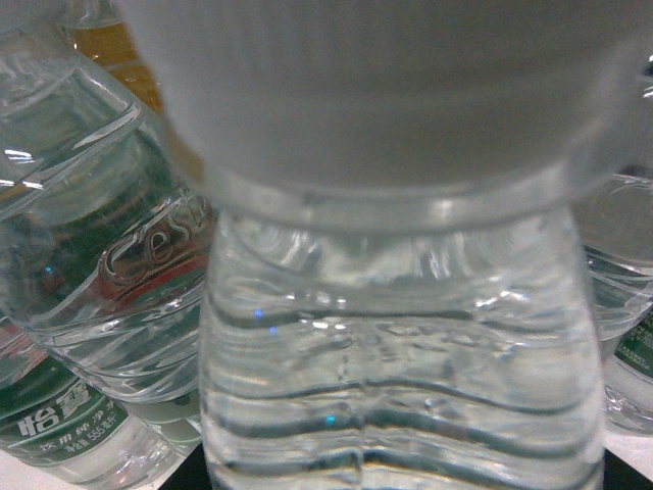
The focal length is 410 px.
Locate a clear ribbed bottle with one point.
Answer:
(398, 358)

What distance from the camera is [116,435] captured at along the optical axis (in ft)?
0.550

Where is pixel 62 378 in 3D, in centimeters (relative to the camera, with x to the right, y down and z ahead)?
(-9.1, 4.1, 13.6)

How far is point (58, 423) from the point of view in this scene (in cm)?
14.5

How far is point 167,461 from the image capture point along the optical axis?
204 mm

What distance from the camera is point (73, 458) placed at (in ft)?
0.534

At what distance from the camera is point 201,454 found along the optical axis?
3.34 inches

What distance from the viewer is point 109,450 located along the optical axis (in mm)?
171

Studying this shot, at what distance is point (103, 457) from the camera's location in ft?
0.565

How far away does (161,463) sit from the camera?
0.663 ft
